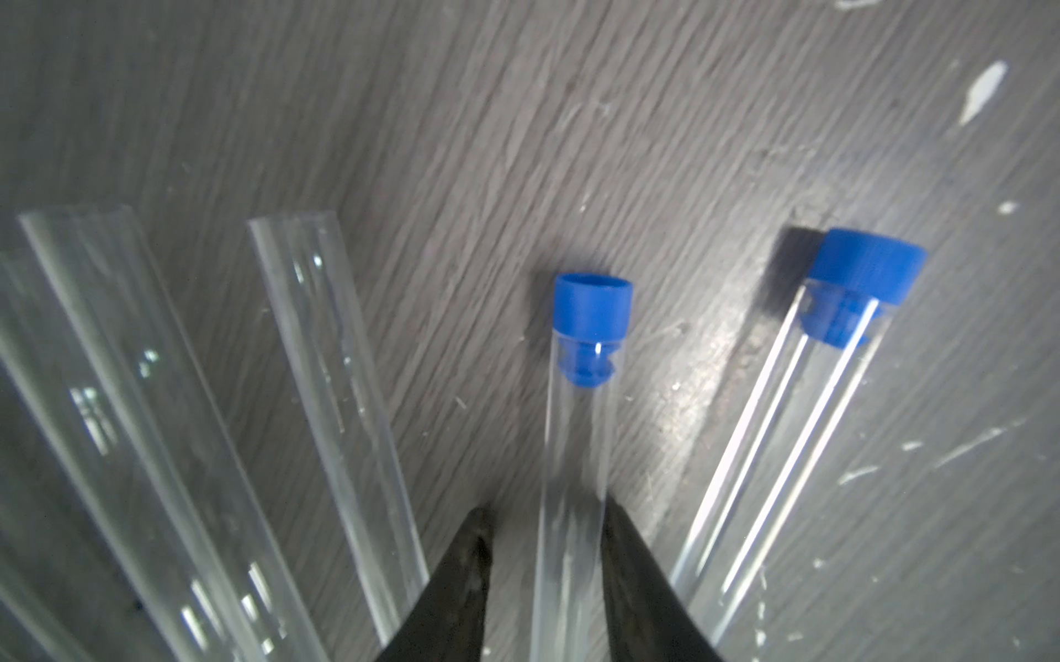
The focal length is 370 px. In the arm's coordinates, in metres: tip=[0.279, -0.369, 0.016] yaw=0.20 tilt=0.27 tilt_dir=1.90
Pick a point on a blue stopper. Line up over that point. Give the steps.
Blue stopper: pixel (594, 299)
Spot straight below the gripper: (534, 530)
Gap right in the image: about 0.012 m
Gap up in the image: about 0.059 m
Image right, in the arm's axes = (cos(yaw), sin(yaw)) = (cos(0.20), sin(0.20)) = (0.980, 0.199)
Image up, in the arm's axes = (-sin(yaw), cos(yaw)) = (-0.199, 0.980)
Move = gap right * image right + gap up * image up = 0.012 * (0.980, 0.199) + 0.059 * (-0.199, 0.980) = (0.000, 0.060) m
New position = tip + move = (0.279, -0.369) + (0.000, 0.060) = (0.279, -0.309) m
Length of the move = sqrt(0.000^2 + 0.060^2) = 0.060 m
Lined up before the move (within 0.02 m)? 0.060 >= 0.02, so no
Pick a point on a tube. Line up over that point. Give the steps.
Tube: pixel (303, 260)
Spot straight below the gripper: (534, 530)
Gap right in the image: about -0.051 m
Gap up in the image: about 0.065 m
Image right, in the arm's axes = (cos(yaw), sin(yaw)) = (cos(0.20), sin(0.20)) = (0.980, 0.199)
Image up, in the arm's axes = (-sin(yaw), cos(yaw)) = (-0.199, 0.980)
Move = gap right * image right + gap up * image up = -0.051 * (0.980, 0.199) + 0.065 * (-0.199, 0.980) = (-0.063, 0.054) m
New position = tip + move = (0.279, -0.369) + (-0.063, 0.054) = (0.216, -0.315) m
Length of the move = sqrt((-0.063)^2 + 0.054^2) = 0.083 m
Lined up before the move (within 0.02 m)? 0.083 >= 0.02, so no
